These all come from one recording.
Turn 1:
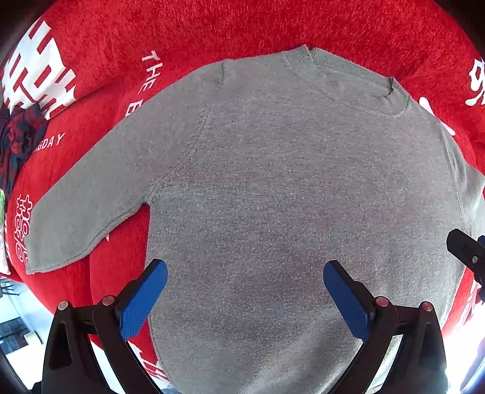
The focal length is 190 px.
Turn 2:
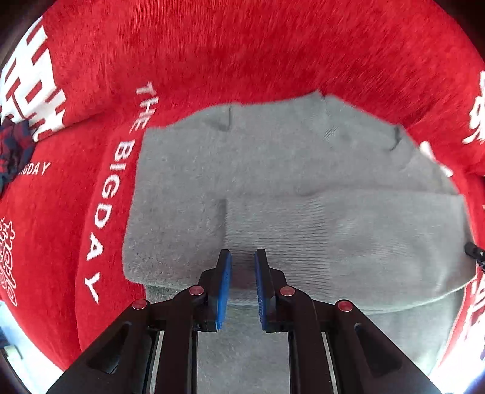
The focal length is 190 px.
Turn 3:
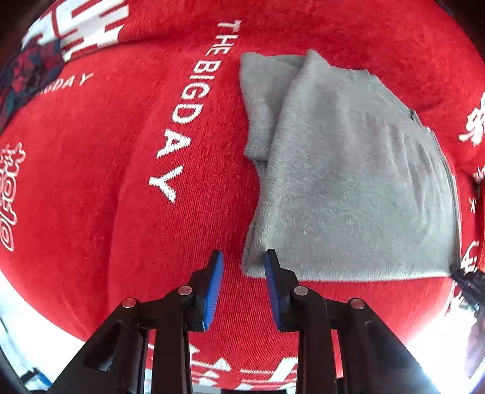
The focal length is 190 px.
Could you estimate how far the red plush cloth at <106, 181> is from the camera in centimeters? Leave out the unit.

14.3

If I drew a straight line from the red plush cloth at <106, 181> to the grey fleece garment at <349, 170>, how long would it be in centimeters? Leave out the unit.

21.7

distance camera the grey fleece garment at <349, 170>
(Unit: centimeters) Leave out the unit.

13.5

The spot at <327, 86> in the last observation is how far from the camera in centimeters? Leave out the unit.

16.4

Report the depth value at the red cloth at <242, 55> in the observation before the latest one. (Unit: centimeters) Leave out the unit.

16.1

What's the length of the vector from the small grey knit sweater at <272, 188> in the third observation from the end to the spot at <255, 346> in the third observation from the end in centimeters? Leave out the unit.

20.6

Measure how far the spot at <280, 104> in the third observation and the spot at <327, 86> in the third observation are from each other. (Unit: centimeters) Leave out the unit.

7.0

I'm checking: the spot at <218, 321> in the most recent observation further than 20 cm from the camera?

No

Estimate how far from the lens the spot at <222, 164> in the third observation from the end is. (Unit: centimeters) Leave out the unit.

23.4

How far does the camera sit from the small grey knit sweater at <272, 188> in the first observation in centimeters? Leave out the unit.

22.6

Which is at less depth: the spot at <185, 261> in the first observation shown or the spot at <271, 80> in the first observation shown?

spot at <185, 261> in the first observation shown

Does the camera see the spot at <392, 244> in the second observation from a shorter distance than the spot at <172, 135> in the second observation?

Yes

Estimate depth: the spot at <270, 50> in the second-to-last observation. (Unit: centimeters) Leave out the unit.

15.2

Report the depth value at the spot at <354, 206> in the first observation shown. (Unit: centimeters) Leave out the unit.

21.5

